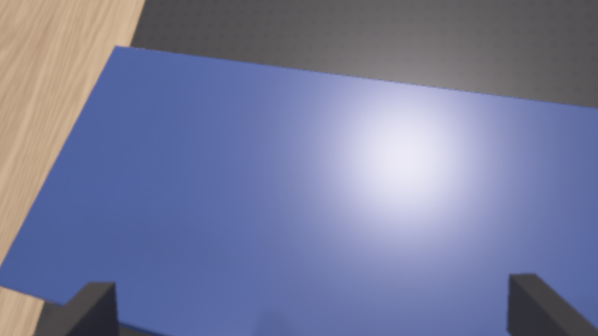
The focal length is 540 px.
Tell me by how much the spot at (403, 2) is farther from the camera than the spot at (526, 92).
4.8 cm
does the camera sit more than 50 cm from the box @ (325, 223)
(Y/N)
N
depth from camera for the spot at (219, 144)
23.2 cm
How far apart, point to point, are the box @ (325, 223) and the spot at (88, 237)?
9.9 cm
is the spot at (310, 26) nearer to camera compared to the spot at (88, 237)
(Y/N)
N
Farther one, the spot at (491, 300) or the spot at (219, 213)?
the spot at (219, 213)
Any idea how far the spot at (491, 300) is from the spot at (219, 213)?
10.7 cm
